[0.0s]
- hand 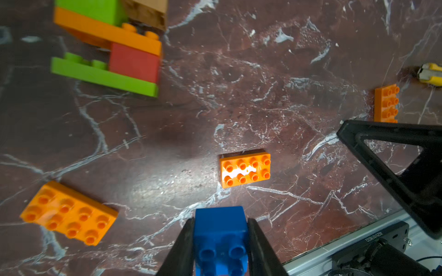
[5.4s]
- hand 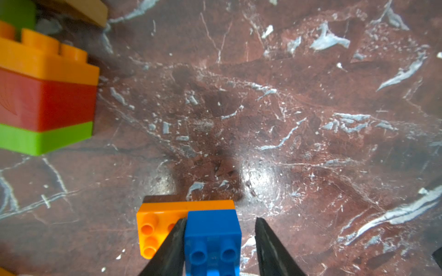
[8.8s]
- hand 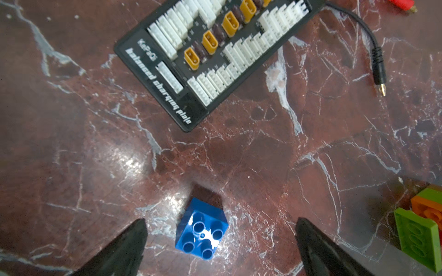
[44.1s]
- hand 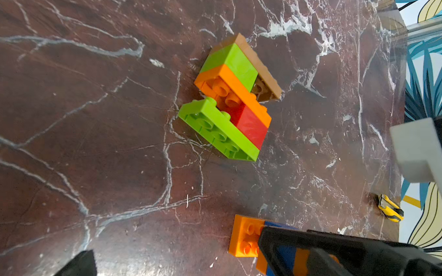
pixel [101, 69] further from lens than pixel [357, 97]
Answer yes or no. No.
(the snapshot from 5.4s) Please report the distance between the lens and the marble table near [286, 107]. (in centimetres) Approx. 10.3 cm.
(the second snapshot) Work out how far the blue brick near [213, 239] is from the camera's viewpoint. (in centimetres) Approx. 8.3 cm.
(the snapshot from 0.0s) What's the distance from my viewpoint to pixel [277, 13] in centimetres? Approx. 17.3 cm.
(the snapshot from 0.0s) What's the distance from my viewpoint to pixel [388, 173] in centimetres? Approx. 11.0 cm.
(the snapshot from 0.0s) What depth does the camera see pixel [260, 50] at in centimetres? Approx. 17.5 cm.
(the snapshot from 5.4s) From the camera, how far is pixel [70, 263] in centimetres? Approx. 11.1 cm.
